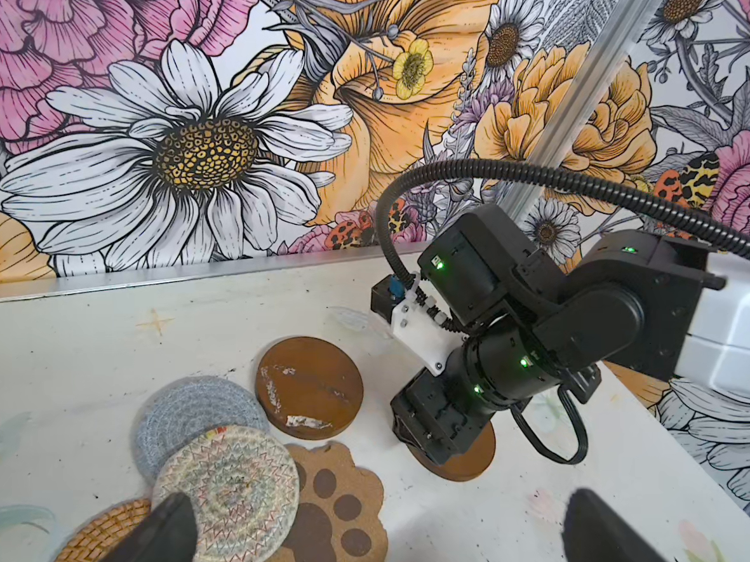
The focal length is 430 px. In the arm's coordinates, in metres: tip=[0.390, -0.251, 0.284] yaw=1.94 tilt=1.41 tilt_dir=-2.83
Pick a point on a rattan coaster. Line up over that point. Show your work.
Rattan coaster: at (91, 543)
Where the gripper would land: below the picture
Offset right in the picture ≈ -0.110 m
Offset up in the picture ≈ 0.088 m
Picture right, in the arm's axes = (cos(yaw), sin(yaw)) = (cos(1.94), sin(1.94)) = (-0.361, 0.933)
Picture up, in the arm's axes = (-sin(yaw), cos(yaw)) = (-0.933, -0.361)
Move = offset right · picture right + offset up · picture up = -0.110 · (-0.361, 0.933) + 0.088 · (-0.933, -0.361) = (-0.042, -0.134) m
Target = tip + move = (0.390, -0.251) + (-0.042, -0.134) = (0.348, -0.385) m
Length of the move = √((-0.042)² + (-0.134)²) = 0.140 m
Lined up to begin with (within 0.02 m)? 0.140 ≥ 0.02, so no
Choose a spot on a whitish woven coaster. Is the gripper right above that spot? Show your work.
Whitish woven coaster: at (235, 469)
Where the gripper would land: below the picture
Offset right in the picture ≈ -0.033 m
Offset up in the picture ≈ 0.148 m
Picture right, in the arm's axes = (cos(yaw), sin(yaw)) = (cos(1.94), sin(1.94)) = (-0.361, 0.933)
Picture up, in the arm's axes = (-sin(yaw), cos(yaw)) = (-0.933, -0.361)
Move = offset right · picture right + offset up · picture up = -0.033 · (-0.361, 0.933) + 0.148 · (-0.933, -0.361) = (-0.126, -0.084) m
Target = tip + move = (0.390, -0.251) + (-0.126, -0.084) = (0.264, -0.335) m
Length of the move = √((-0.126)² + (-0.084)²) = 0.151 m
Lined up (within 0.02 m)? 0.151 ≥ 0.02, so no
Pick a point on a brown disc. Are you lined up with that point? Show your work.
Brown disc: at (307, 379)
Where the gripper would land: below the picture
Offset right in the picture ≈ 0.013 m
Offset up in the picture ≈ 0.248 m
Picture right, in the arm's axes = (cos(yaw), sin(yaw)) = (cos(1.94), sin(1.94)) = (-0.361, 0.933)
Picture up, in the arm's axes = (-sin(yaw), cos(yaw)) = (-0.933, -0.361)
Move = offset right · picture right + offset up · picture up = 0.013 · (-0.361, 0.933) + 0.248 · (-0.933, -0.361) = (-0.236, -0.077) m
Target = tip + move = (0.390, -0.251) + (-0.236, -0.077) = (0.154, -0.328) m
Length of the move = √((-0.236)² + (-0.077)²) = 0.248 m
Lined up (within 0.02 m)? 0.248 ≥ 0.02, so no
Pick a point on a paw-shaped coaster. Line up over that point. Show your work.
Paw-shaped coaster: at (336, 543)
Where the gripper would land: below the picture
Offset right in the picture ≈ 0.059 m
Offset up in the picture ≈ 0.110 m
Picture right, in the arm's axes = (cos(yaw), sin(yaw)) = (cos(1.94), sin(1.94)) = (-0.361, 0.933)
Picture up, in the arm's axes = (-sin(yaw), cos(yaw)) = (-0.933, -0.361)
Move = offset right · picture right + offset up · picture up = 0.059 · (-0.361, 0.933) + 0.110 · (-0.933, -0.361) = (-0.124, 0.015) m
Target = tip + move = (0.390, -0.251) + (-0.124, 0.015) = (0.266, -0.236) m
Length of the move = √((-0.124)² + 0.015²) = 0.125 m
Lined up to begin with (within 0.02 m)? 0.125 ≥ 0.02, so no
